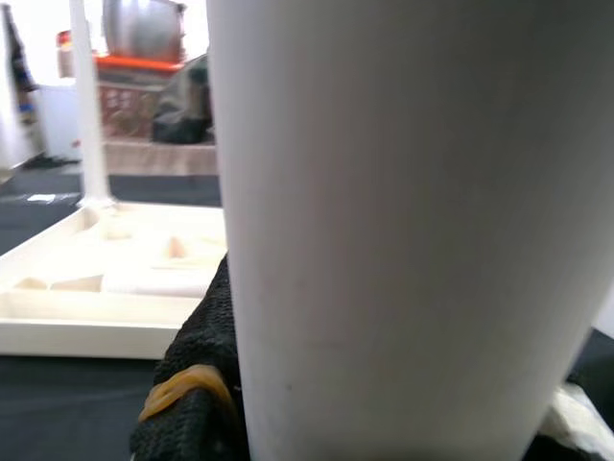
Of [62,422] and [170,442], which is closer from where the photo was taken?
[170,442]

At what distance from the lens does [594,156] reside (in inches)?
1.77

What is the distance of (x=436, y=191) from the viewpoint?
45 millimetres

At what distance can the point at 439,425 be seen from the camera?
0.062m

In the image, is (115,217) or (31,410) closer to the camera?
(31,410)

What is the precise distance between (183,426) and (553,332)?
0.060 meters

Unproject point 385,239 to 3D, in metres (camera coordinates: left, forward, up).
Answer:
(-0.010, 0.049, -0.002)

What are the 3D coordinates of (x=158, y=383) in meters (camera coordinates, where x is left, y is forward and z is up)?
(0.027, 0.070, -0.029)

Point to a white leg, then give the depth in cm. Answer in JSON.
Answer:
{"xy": [403, 230], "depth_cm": 4.8}

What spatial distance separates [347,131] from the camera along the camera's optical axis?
45mm

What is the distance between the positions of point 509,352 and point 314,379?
0.030 metres

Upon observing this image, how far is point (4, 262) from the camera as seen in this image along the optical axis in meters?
0.406

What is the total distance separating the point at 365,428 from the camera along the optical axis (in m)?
0.063

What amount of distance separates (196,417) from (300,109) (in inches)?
2.11

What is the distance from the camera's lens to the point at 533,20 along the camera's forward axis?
0.123 feet

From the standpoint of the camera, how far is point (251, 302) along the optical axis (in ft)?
0.207

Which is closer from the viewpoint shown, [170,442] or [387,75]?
[387,75]
